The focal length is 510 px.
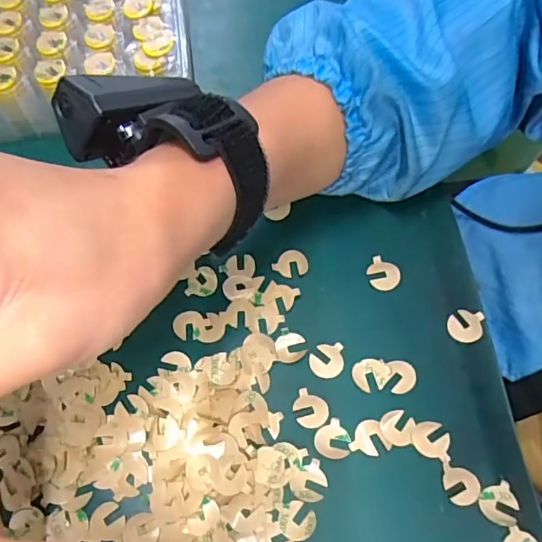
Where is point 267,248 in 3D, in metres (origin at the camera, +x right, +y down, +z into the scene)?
(-0.003, -0.012, 0.297)

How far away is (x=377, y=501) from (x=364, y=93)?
0.620 ft

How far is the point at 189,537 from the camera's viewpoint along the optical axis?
222mm

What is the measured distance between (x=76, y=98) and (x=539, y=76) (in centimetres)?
23.8

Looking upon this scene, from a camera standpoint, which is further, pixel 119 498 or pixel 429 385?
pixel 429 385

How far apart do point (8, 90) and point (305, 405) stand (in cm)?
26.1

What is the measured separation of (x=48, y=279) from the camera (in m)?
0.15

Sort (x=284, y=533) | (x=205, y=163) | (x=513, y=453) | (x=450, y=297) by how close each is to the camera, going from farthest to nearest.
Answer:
(x=450, y=297) > (x=513, y=453) > (x=284, y=533) > (x=205, y=163)

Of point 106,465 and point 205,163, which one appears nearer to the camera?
point 205,163

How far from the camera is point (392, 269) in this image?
0.968ft

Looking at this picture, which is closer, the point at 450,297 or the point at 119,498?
the point at 119,498

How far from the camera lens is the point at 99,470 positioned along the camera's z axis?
0.24 meters

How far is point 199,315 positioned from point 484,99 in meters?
0.19

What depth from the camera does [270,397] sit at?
0.853 feet

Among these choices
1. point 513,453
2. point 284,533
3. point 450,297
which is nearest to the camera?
point 284,533

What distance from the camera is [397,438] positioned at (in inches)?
9.93

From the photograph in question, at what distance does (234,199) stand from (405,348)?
12.8cm

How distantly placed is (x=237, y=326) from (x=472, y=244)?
31.9 cm

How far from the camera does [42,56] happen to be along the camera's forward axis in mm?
321

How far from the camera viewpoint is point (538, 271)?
0.49 m

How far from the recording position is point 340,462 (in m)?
0.25

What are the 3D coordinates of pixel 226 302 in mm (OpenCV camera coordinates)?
(-26, 18, 283)

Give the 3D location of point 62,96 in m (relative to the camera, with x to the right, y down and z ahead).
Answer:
(-0.092, -0.076, 0.222)
